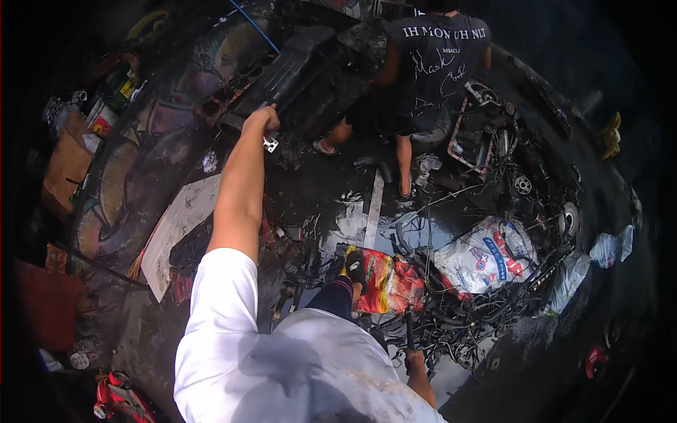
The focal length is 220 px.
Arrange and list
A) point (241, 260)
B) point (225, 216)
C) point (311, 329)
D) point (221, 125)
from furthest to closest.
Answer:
1. point (221, 125)
2. point (311, 329)
3. point (225, 216)
4. point (241, 260)

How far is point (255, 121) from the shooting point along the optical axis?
1.210ft

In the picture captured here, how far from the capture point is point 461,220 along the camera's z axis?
1.62 meters

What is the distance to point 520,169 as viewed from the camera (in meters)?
1.55

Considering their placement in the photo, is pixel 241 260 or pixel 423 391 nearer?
pixel 241 260

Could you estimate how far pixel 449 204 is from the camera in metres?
1.61

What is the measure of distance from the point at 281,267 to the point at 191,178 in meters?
1.47

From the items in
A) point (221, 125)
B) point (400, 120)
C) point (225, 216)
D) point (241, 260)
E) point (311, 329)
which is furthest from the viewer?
point (221, 125)

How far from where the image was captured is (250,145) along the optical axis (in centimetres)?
33.8

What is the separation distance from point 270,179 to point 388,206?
97.5 cm

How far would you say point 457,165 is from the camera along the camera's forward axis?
5.007ft

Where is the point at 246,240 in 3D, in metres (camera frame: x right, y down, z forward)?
(-0.121, 0.030, 0.256)

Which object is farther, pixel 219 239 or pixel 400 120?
pixel 400 120

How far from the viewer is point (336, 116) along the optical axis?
197.7cm

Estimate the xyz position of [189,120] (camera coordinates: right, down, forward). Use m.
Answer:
(-1.522, -0.961, 1.595)

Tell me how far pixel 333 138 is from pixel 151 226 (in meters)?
2.31

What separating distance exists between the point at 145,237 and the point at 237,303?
2.78 metres

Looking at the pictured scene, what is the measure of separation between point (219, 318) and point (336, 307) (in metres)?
0.67

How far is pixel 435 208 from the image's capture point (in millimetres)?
1648

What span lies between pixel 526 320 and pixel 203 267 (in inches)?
90.69

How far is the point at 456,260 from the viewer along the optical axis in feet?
3.98

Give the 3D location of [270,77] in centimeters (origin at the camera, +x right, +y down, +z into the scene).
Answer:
(-52.2, -102.0, 127.5)
